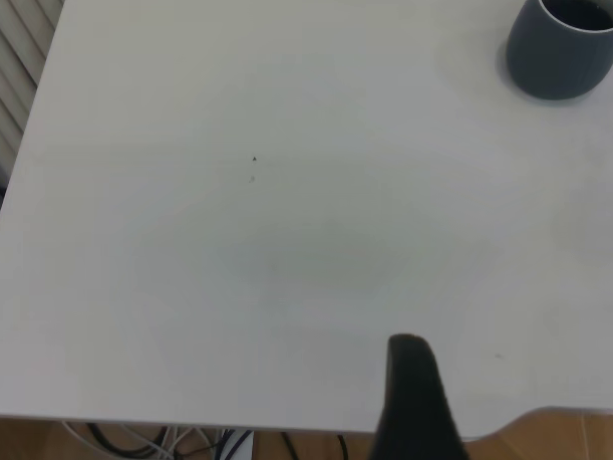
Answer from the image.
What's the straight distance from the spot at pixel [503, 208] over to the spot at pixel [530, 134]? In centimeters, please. 8.3 centimeters.
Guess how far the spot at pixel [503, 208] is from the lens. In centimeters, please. 53.0 centimeters.
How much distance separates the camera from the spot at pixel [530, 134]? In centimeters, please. 56.2 centimeters.
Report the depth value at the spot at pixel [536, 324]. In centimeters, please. 48.3 centimeters.
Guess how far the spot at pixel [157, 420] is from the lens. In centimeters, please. 46.6 centimeters.
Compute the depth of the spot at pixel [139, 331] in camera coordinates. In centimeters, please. 49.7 centimeters.
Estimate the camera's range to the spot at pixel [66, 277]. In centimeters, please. 52.2 centimeters.
